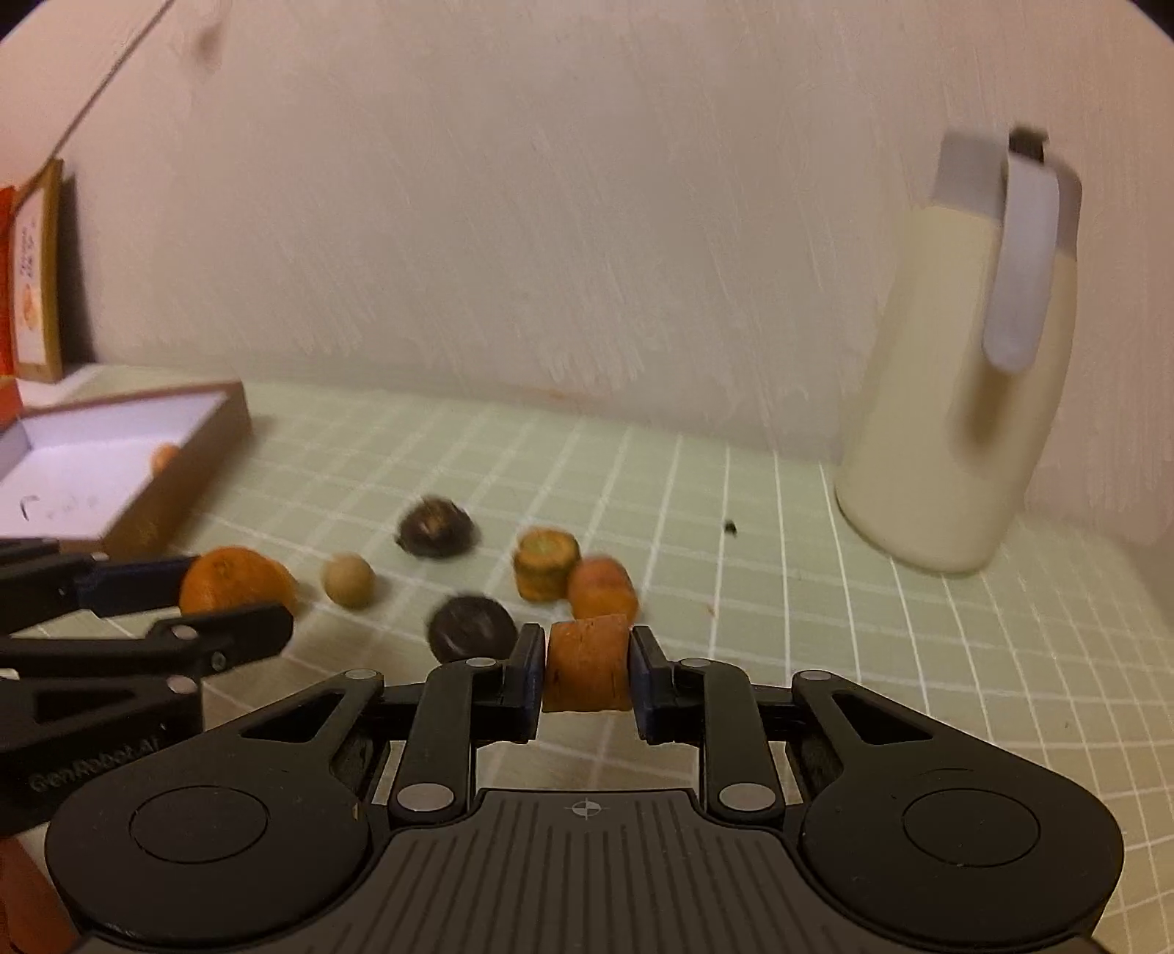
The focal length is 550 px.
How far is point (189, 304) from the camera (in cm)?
49.6
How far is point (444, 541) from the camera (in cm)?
28.3
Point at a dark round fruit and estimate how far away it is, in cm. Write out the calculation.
Location: (470, 624)
Edges: (427, 630), (515, 625)
Apparent span = √((515 − 427)² + (630 − 625)²) = 88 px
Actual span ≈ 3.8 cm
Distance from the camera = focal length × actual span ÷ apparent span = 550 × 3.8 ÷ 88 = 23.8 cm
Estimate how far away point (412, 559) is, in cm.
28.9
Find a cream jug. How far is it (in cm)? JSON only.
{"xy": [963, 379], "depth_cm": 24.1}
